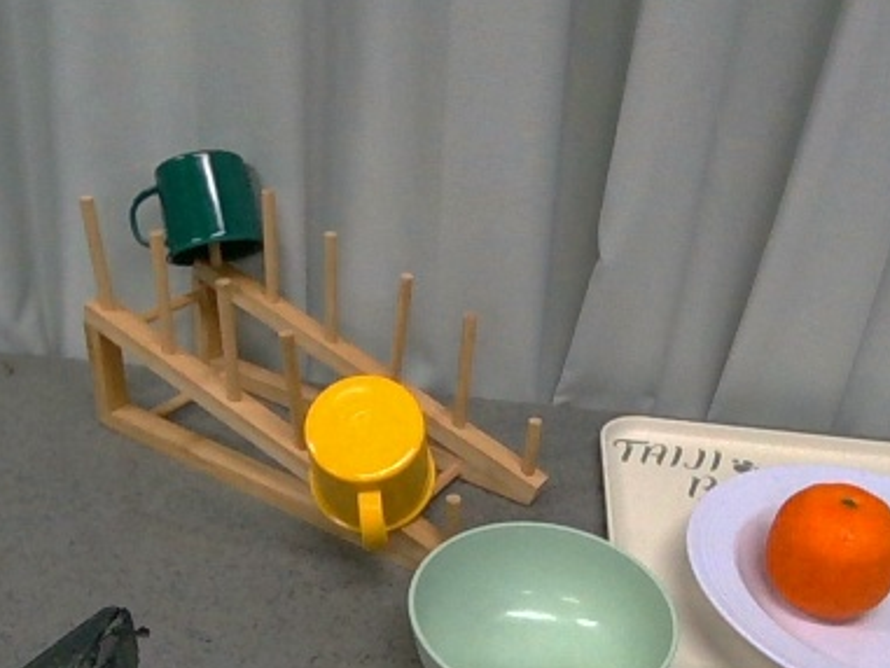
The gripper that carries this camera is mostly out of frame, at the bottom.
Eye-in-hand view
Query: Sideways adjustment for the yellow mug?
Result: 4.4 centimetres left
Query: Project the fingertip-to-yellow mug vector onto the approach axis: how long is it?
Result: about 38.1 centimetres
